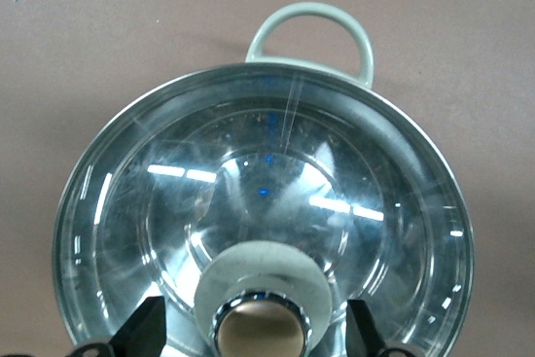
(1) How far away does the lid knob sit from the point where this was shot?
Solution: 151 mm
